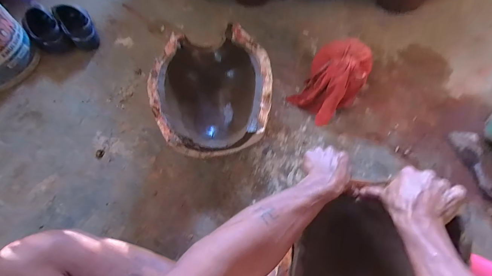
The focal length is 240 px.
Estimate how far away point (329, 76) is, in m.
0.624
